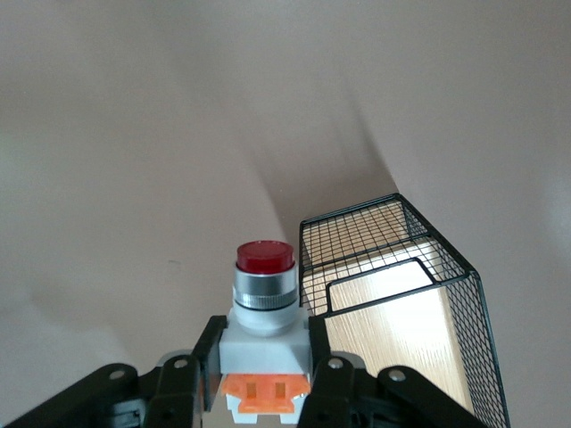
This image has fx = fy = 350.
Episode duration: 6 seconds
Is the button at (265, 294) more remote from the camera than the spot at pixel (344, 154)? (Y/N)

N

Given the spot at pixel (440, 355) and the spot at pixel (549, 264), return the one farther from the camera. Answer in a sentence.

Of the spot at pixel (440, 355) and the spot at pixel (549, 264), the more remote from the camera is the spot at pixel (549, 264).

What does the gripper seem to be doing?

It seems to be reaching for or holding the white device with a red top.

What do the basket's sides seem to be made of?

Black metal wire mesh

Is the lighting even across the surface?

No, the surface has soft shadows and some brighter patches.

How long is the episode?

The episode lasts 6 seconds.

